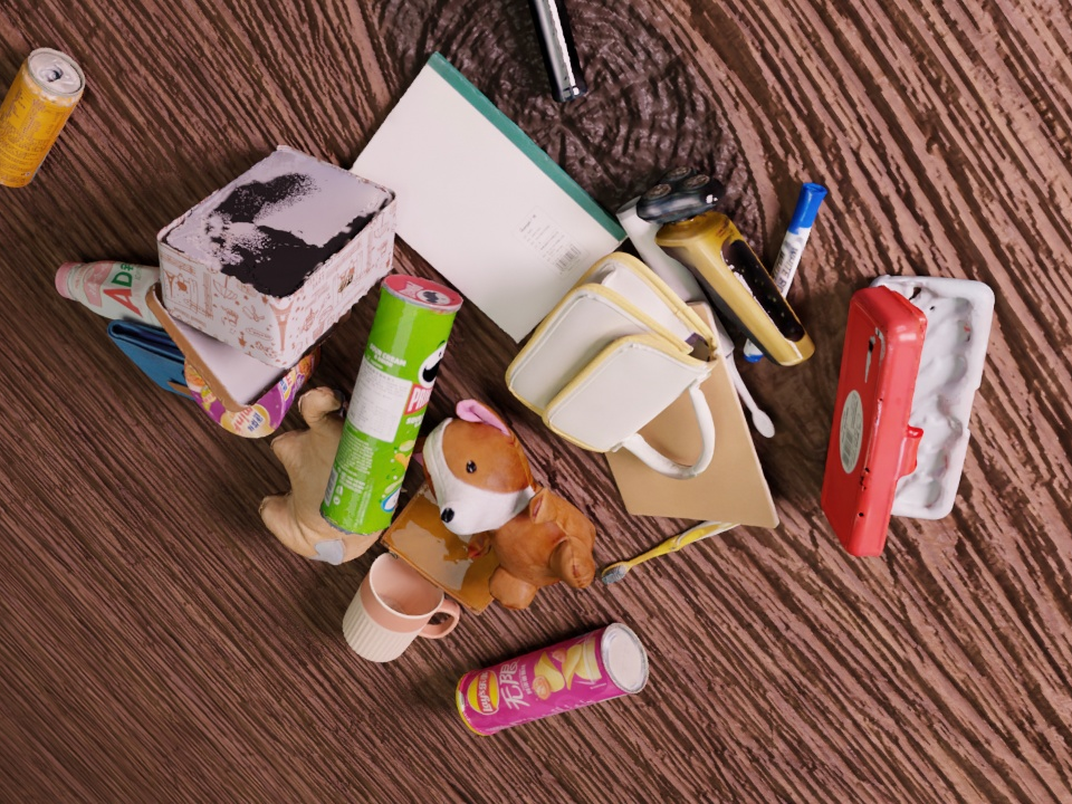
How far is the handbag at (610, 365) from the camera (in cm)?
81.5
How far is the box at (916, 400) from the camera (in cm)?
74.2
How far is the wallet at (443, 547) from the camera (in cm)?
104.6
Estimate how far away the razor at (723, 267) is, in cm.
74.0
